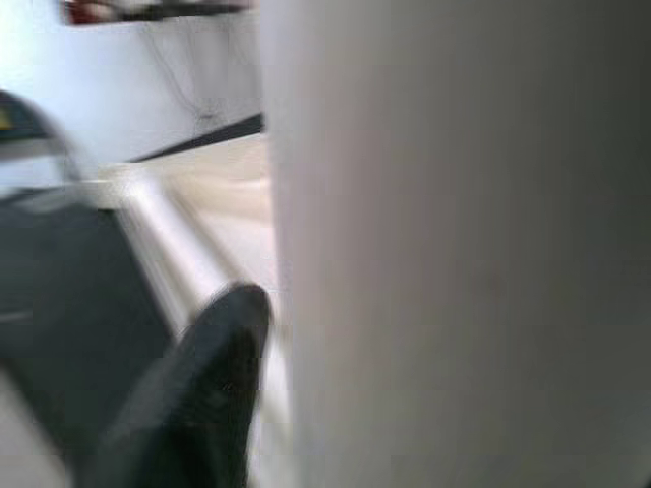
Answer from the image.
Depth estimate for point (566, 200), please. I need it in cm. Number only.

8.8

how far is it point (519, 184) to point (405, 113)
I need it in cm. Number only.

2.8

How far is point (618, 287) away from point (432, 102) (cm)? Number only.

5.6

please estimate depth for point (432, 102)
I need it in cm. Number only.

8.4

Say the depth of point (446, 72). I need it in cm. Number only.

7.2

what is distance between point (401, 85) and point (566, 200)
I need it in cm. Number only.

4.3

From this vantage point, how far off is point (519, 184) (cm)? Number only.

8.6

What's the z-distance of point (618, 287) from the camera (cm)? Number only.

8.8

